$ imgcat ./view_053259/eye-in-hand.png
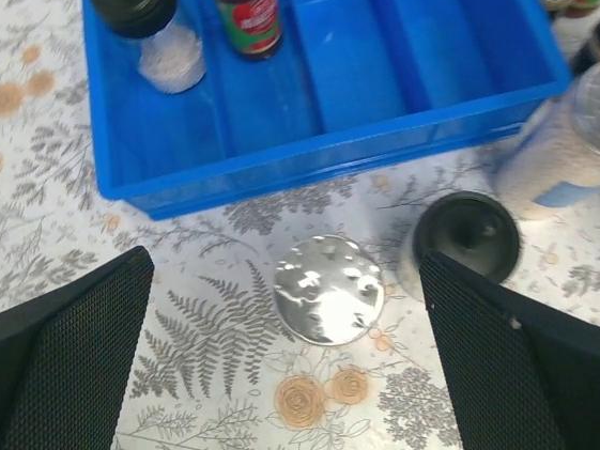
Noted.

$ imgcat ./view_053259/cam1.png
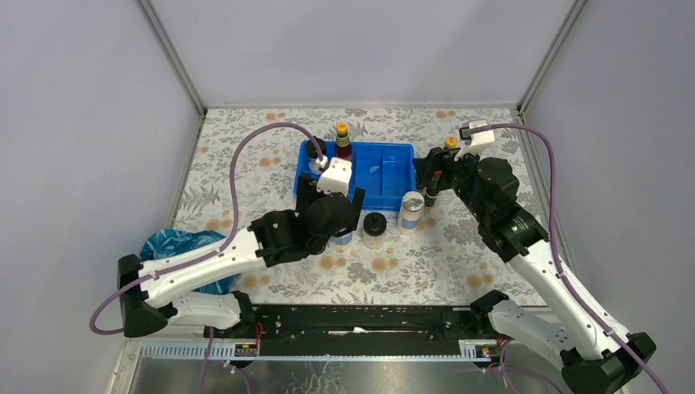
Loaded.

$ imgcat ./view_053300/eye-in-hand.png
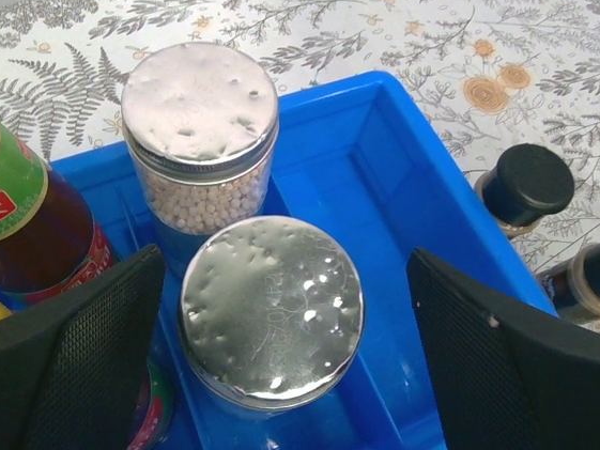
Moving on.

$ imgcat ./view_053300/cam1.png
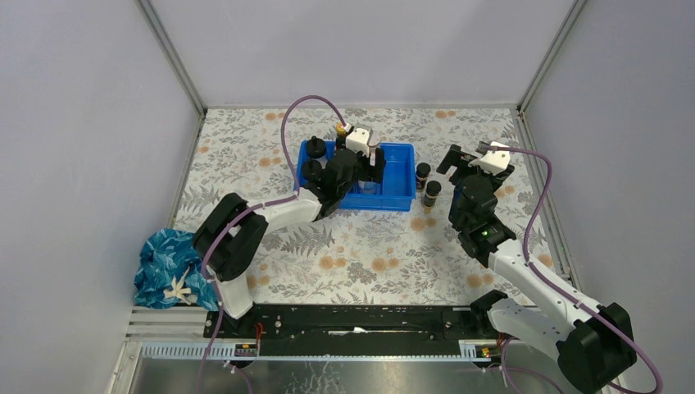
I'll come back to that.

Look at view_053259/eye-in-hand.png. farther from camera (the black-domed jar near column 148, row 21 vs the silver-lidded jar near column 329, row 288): black-domed jar
